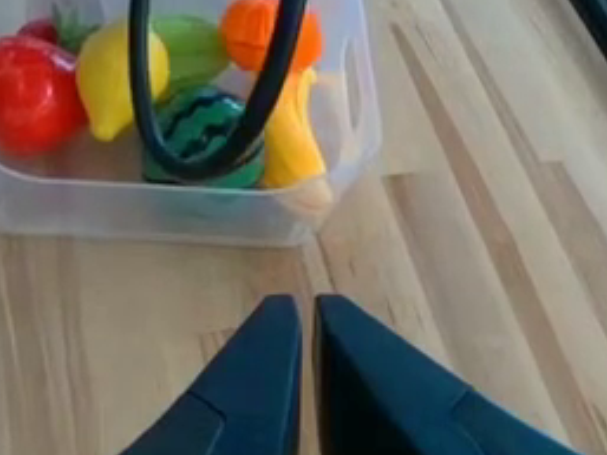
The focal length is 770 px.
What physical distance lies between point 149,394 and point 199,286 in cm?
6.0

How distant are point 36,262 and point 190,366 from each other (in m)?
0.09

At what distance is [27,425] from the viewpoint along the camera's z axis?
1.058ft

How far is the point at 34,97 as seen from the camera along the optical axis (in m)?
0.36

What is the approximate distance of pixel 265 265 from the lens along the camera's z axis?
0.39 metres

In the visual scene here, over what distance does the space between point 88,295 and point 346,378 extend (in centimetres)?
29.5

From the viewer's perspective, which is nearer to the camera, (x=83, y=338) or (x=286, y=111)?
(x=83, y=338)

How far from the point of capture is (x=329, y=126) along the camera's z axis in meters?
0.44

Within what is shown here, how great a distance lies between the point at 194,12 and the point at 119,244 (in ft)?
0.48

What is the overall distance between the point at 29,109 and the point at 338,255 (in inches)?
6.71

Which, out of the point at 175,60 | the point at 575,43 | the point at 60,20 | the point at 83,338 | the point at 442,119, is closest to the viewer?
the point at 83,338

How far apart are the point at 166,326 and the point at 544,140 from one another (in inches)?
10.21

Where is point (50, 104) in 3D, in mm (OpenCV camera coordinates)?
(-122, -59, 361)

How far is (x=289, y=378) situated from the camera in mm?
81

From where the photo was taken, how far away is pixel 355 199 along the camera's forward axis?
1.388 feet

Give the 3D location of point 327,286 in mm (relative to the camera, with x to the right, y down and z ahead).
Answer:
(11, 29, 390)

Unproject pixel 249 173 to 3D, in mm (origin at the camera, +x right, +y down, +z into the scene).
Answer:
(-26, -26, 362)

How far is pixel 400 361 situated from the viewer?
85mm

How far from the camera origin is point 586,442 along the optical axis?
14.73 inches

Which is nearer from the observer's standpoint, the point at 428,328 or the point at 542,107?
the point at 428,328

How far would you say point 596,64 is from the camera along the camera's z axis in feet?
1.72

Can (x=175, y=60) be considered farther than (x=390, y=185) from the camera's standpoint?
No

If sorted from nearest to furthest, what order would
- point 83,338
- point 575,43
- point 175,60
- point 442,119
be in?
point 83,338 < point 175,60 < point 442,119 < point 575,43
